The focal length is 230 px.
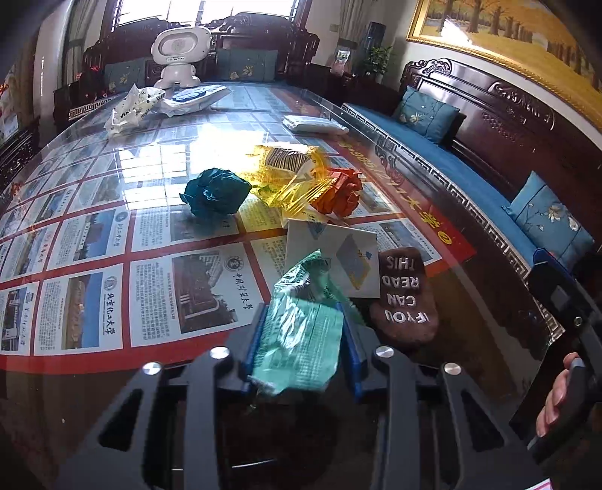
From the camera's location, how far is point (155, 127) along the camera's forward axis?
0.332 meters

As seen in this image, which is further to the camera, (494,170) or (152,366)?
(494,170)

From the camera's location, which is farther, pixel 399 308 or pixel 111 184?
pixel 111 184

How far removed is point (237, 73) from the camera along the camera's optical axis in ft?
4.599

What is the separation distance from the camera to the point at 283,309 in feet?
0.330

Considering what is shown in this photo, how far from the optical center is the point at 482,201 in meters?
0.705

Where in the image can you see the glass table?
[94,377]

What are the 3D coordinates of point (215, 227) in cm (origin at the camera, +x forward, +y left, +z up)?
(19.1, 7.6, 2.1)

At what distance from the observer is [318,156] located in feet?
0.578

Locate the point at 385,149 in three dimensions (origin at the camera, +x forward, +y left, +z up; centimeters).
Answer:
(47.3, -19.2, 23.7)

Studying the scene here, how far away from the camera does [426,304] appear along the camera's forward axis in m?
0.166

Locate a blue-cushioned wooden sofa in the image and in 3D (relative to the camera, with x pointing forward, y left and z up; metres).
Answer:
(452, 166), at (0.905, -0.732, 0.419)

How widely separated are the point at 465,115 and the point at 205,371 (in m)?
1.709

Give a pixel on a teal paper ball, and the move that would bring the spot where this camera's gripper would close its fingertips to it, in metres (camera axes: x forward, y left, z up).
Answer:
(216,192), offset (0.044, 0.069, 0.083)

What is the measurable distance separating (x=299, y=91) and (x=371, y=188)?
2.893 feet

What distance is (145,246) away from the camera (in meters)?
0.159

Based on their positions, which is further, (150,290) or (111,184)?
(111,184)

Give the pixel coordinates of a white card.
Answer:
[331,260]

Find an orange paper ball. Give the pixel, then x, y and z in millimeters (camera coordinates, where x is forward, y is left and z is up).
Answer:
(339, 190), at (203, -33, 55)

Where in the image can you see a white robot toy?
[179, 53]

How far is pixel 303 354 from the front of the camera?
8.4 cm

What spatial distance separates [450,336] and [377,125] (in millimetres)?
1200

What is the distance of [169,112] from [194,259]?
1.298 feet
